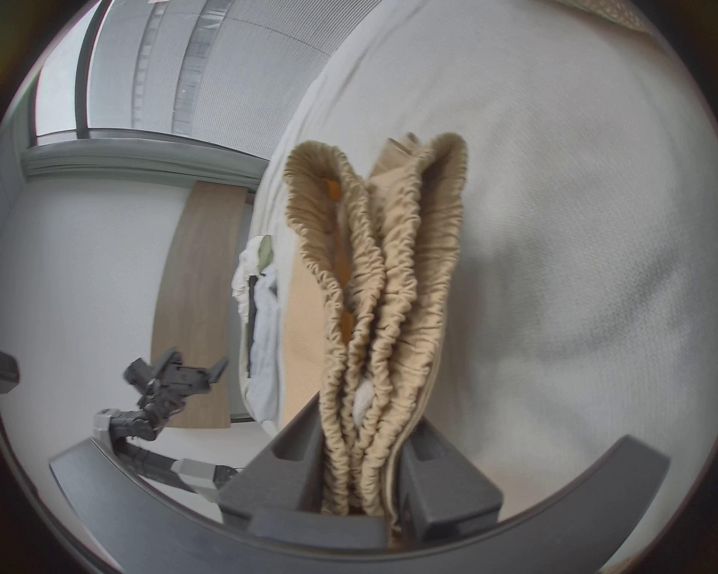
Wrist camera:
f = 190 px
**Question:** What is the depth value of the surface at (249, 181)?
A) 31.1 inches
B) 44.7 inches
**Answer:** B

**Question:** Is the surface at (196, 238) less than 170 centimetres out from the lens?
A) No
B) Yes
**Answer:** B

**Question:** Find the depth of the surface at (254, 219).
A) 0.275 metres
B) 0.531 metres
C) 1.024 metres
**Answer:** C

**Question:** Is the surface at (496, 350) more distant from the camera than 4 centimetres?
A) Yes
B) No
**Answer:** A

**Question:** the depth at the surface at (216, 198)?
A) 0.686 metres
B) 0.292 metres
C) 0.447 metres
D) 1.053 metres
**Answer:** D

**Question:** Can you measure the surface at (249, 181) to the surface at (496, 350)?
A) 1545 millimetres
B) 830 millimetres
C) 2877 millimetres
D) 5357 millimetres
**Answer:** A

